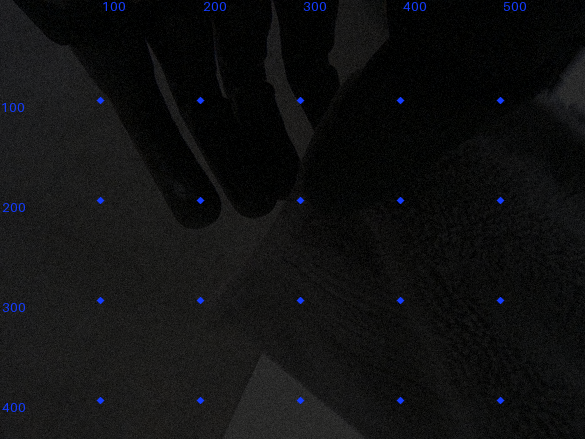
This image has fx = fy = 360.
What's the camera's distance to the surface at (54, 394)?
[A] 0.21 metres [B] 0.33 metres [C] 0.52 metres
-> [C] 0.52 metres
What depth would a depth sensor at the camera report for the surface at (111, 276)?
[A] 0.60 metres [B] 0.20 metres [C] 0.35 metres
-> [A] 0.60 metres
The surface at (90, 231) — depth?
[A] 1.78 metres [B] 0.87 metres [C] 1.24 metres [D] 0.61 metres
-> [D] 0.61 metres
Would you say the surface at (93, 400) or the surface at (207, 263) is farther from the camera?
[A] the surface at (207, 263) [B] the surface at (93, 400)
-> [A] the surface at (207, 263)
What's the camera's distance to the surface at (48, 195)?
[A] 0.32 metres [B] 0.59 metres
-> [B] 0.59 metres
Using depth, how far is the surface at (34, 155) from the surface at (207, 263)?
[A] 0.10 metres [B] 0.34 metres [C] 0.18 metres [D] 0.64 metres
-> [B] 0.34 metres
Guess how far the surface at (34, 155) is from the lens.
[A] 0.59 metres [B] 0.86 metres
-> [A] 0.59 metres
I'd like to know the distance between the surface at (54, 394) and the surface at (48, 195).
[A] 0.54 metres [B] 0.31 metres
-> [B] 0.31 metres
